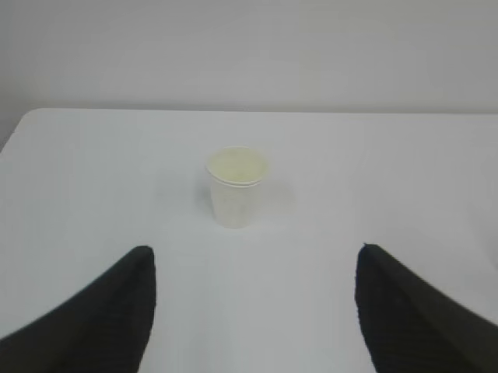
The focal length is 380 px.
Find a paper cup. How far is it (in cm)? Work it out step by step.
Position in the image: (237, 169)
Edges: (237, 147), (237, 228)
Size in the image = 228 − 147 = 81 px
Actual size ≈ 10.2 cm
Distance = focal length × actual size ÷ size in the image = 380 × 10.2 ÷ 81 = 47.9 cm
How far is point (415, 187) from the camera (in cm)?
58.5
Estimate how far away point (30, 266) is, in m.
0.419
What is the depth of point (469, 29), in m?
0.644
